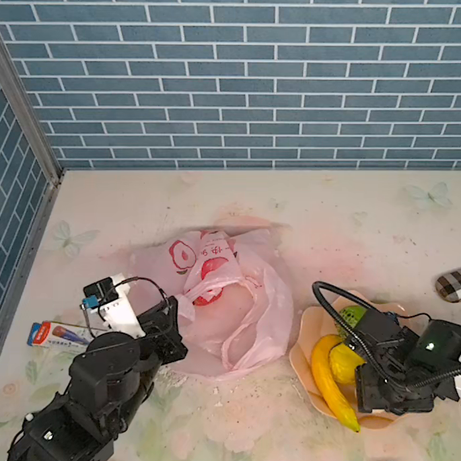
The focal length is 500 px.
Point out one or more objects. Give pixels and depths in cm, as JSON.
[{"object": "pen refill box", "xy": [39, 332], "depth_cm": 94.2}]
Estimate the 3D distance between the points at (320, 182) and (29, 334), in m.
0.714
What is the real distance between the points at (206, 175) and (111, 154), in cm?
24.3
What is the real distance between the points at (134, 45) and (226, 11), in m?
0.204
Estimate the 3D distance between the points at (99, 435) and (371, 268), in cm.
66.2
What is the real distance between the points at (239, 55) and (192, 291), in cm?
49.4
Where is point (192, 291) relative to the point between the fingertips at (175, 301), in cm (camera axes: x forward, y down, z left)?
11.7, 0.3, -0.7
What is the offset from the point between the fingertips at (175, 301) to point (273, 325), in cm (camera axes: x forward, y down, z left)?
10.6, 6.0, -14.7
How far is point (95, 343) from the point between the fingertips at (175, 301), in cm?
20.4
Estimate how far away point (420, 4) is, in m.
0.944
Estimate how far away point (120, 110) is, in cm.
112.8
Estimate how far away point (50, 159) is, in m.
1.220
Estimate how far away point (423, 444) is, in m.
0.833
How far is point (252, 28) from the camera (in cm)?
97.4
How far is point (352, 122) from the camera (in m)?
1.162
